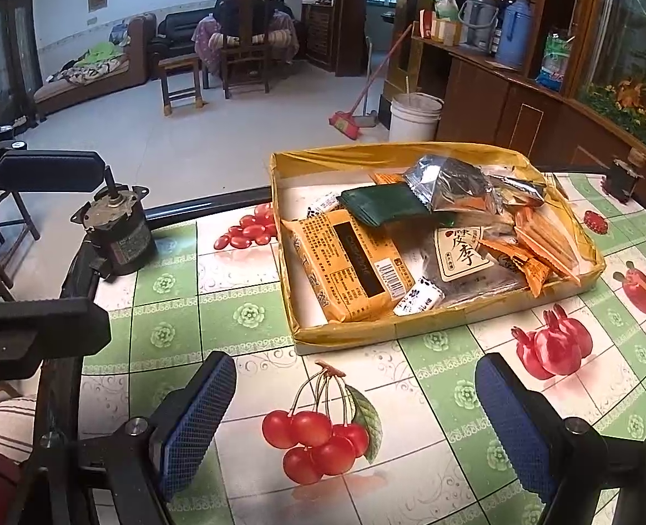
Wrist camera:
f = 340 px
Please compare the small motor @ <119, 230> and the spot at pixel <133, 33> and say which is nearer to the camera. Tell me briefly.
The small motor @ <119, 230>, I think.
From the camera's point of view, which is nearer: the person @ <241, 14> or the yellow cardboard tray @ <389, 333>? Tell me briefly.
The yellow cardboard tray.
What depth does the camera see the brown plum pack @ <462, 250> at? Answer in a sentence.
The camera is 23.6 centimeters from the brown plum pack @ <462, 250>.
Identify whichever of the small dark bottle @ <622, 177> and the silver pouch @ <450, 183> lies farther from the camera. Tell me briefly.
The small dark bottle, by depth.
When you look at this picture and think about how far things are from the camera, which would you say is nearer, the spot at pixel <427, 109> or the dark green pack @ <384, 205>? Tell me briefly.
Looks like the dark green pack @ <384, 205>.
Estimate depth: the big orange pack @ <345, 269>. Answer in a sentence.
That's 23.8 centimeters.
how far away is the spot at pixel <563, 28> from the camera in this shot
Tell me briefly.
95.0 centimeters or so.
So how far is the person @ <241, 14> from the brown plum pack @ <462, 250>? Tell me briefly.
Just about 305.0 centimeters.
